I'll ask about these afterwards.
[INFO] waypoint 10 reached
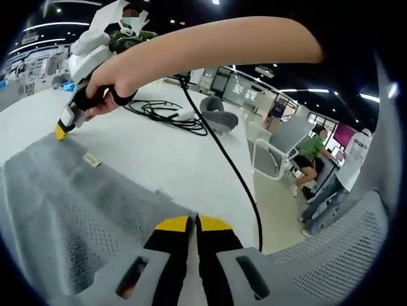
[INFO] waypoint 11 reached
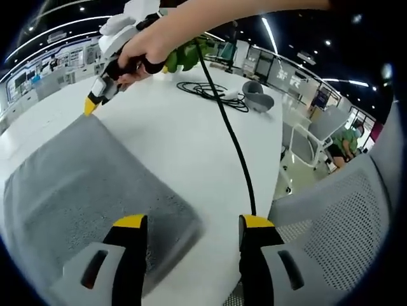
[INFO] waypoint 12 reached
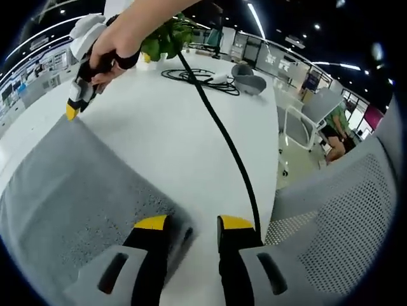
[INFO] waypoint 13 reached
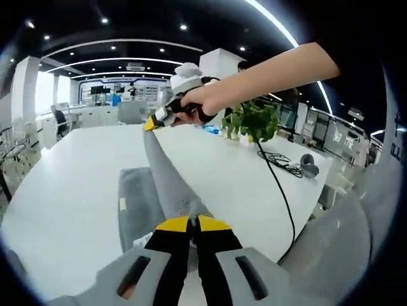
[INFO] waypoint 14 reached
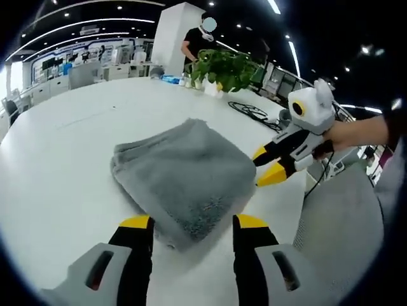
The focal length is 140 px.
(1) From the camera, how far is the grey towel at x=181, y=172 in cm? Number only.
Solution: 16.9
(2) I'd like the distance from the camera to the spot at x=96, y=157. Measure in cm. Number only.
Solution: 20.0
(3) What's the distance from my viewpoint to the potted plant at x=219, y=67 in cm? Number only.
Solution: 55.5
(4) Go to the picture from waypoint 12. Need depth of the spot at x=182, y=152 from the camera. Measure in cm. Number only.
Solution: 18.9
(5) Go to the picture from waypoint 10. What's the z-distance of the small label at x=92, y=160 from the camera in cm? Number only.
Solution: 16.3
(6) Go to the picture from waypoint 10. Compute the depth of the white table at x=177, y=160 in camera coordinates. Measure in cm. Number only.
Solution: 24.6
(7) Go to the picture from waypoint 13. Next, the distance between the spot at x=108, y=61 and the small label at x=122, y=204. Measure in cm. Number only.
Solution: 639.5
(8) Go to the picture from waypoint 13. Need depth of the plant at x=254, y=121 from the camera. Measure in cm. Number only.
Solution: 73.9
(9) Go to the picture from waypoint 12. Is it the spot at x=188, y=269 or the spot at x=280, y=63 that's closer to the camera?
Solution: spot at x=188, y=269
